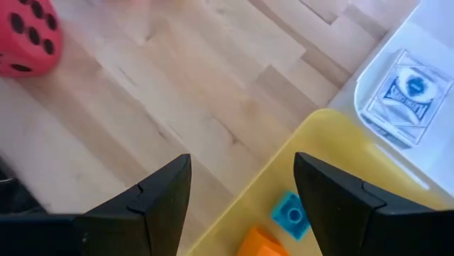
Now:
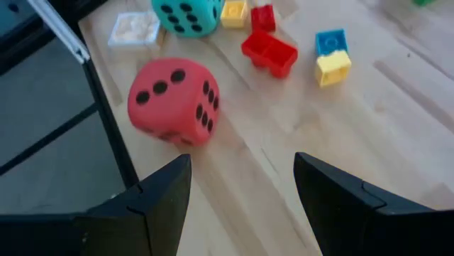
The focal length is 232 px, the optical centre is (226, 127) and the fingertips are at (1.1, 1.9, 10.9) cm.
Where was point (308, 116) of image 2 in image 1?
[158, 24]
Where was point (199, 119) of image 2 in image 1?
[22, 34]
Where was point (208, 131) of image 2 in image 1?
[47, 52]
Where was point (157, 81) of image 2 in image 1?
out of view
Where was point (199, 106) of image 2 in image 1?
[14, 16]
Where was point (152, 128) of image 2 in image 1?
out of view
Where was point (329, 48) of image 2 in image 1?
out of view
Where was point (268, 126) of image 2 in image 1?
[121, 43]
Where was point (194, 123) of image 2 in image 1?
[14, 37]
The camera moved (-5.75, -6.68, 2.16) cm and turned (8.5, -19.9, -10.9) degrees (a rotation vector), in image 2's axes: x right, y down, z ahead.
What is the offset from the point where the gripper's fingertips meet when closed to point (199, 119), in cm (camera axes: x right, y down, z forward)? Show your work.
In image 1: (22, 34)
Lens distortion: small
Corrected for the turn = (22, 34) rotated by (-8.5, 19.9, 10.9) degrees = (153, 63)
Parallax in y = 63 - 119 = -56 px
Pixels from centre = 63 - 127 = -64 px
Depth = (focal length * move down - pixels from centre * move ahead) / parallax = (232 * (-6.68) - (-64) * 2.16) / (-56) = (-1549.76 - (-138.24)) / (-56) = -1411.52 / (-56) = 25.2 cm
Right of the camera = (x - centre x) * depth / focal length = (199 - 226) * 25.2 / 232 = -2.9 cm
Down from the camera = (y - centre y) * depth / focal length = (119 - 127) * 25.2 / 232 = -0.9 cm
Offset = (right, down, depth) - fingertips = (-2.9, -0.9, 25.2) - (1.1, 1.9, 10.9) = (-4.0, -2.8, 14.3) cm
If I closed now, would that point be between the fingertips? no
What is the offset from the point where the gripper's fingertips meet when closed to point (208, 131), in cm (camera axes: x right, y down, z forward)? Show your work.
In image 1: (47, 52)
Lens distortion: small
Corrected for the turn = (47, 52) rotated by (-8.5, 19.9, 10.9) degrees = (166, 78)
Parallax in y = 78 - 131 = -53 px
Pixels from centre = 78 - 127 = -49 px
Depth = (focal length * move down - pixels from centre * move ahead) / parallax = (232 * (-6.68) - (-49) * 2.16) / (-53) = (-1549.76 - (-105.84)) / (-53) = -1443.92 / (-53) = 27.2 cm
Right of the camera = (x - centre x) * depth / focal length = (208 - 226) * 27.2 / 232 = -2.1 cm
Down from the camera = (y - centre y) * depth / focal length = (131 - 127) * 27.2 / 232 = 0.5 cm
Offset = (right, down, depth) - fingertips = (-2.1, 0.5, 27.2) - (1.1, 1.9, 10.9) = (-3.2, -1.4, 16.3) cm
If I closed now, would that point be between the fingertips? no
